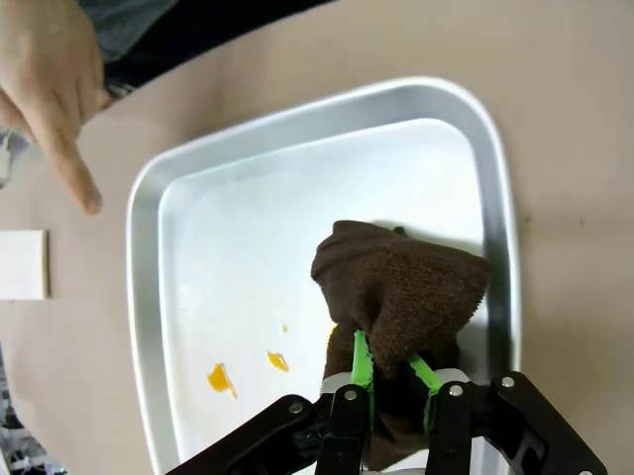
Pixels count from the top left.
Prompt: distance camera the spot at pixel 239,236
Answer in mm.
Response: 264 millimeters.

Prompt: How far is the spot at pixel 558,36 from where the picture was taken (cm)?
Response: 16.1 centimeters, roughly.

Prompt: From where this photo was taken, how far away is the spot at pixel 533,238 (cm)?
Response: I'd say 17.2 centimeters.

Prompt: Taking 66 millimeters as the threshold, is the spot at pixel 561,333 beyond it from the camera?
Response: Yep.

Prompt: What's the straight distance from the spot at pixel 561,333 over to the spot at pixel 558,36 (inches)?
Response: approx 7.2 inches

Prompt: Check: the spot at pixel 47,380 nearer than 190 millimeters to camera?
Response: Nope.

